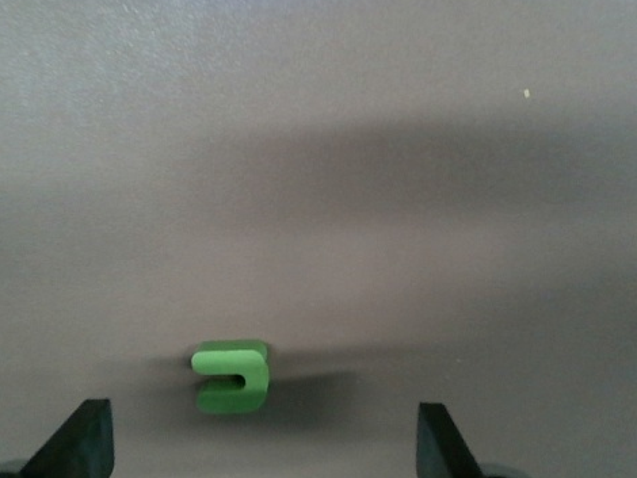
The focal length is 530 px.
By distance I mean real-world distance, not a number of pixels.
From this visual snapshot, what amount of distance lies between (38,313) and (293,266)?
8.8 centimetres

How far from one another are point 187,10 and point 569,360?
165mm

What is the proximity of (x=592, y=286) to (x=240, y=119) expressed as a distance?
0.12 meters

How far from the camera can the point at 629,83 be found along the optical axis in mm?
155

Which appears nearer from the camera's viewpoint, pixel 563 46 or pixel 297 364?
pixel 563 46

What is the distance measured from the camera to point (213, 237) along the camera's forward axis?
16.7 centimetres

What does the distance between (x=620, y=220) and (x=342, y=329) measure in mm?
94

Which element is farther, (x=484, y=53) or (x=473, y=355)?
(x=473, y=355)

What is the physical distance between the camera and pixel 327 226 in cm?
16.6

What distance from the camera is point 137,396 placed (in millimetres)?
182

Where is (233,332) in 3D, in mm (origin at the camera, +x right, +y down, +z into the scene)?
(-28, 31, 176)

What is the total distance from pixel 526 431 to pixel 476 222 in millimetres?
78

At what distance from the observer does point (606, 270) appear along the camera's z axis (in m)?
0.17

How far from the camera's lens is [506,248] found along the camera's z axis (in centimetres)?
16.8

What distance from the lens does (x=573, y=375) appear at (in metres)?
0.18

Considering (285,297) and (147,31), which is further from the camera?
(285,297)

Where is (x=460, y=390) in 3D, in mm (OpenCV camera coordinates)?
(48, 52, 181)

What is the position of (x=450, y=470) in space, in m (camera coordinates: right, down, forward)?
(0.029, 0.051, 0.117)

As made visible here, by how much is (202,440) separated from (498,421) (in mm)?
104

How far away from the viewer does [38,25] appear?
0.15 metres

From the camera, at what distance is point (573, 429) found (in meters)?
0.18
